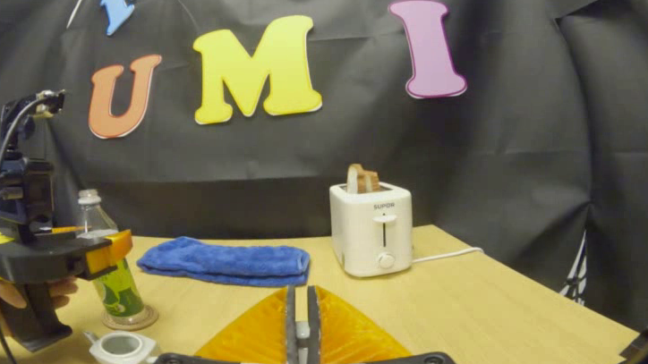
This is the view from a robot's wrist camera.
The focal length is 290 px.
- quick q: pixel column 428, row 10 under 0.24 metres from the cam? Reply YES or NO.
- NO
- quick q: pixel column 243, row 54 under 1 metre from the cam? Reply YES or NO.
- YES
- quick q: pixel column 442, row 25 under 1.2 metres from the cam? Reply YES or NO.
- YES
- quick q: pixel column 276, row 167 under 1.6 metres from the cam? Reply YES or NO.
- YES
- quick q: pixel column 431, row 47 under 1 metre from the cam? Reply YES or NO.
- YES
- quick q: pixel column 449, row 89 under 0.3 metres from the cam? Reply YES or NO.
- NO
